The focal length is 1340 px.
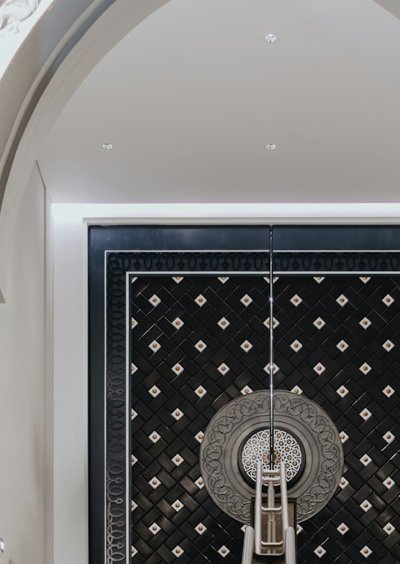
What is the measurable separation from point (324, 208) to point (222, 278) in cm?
112

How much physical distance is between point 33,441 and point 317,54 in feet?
13.6

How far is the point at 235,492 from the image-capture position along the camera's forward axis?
11.8 metres

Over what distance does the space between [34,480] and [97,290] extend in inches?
78.9

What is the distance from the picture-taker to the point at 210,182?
11.3 m

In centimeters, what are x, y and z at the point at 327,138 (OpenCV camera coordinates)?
(97, -109, 1017)

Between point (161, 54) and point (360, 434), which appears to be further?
point (360, 434)

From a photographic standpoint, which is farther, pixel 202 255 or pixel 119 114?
pixel 202 255

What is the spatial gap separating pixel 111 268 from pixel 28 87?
6.59m

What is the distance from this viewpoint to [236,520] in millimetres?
11835

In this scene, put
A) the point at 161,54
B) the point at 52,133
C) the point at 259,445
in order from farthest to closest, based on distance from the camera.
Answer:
the point at 259,445 > the point at 52,133 > the point at 161,54

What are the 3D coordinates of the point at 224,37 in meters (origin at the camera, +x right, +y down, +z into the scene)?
(0.15, -1.50, 8.25)

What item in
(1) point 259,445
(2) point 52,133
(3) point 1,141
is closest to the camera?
(3) point 1,141

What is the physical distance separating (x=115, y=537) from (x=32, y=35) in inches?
282

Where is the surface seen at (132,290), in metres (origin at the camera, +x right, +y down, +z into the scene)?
(-0.60, 0.08, 12.14)

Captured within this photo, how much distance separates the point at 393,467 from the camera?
1188 cm

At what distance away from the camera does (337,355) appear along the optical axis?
11926 mm

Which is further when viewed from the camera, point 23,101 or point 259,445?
point 259,445

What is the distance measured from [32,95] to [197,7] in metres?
2.41

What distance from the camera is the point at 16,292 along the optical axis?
10.00m

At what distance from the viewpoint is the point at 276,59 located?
8.60 metres

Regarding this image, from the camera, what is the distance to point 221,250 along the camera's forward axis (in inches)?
476

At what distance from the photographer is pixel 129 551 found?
11956 millimetres
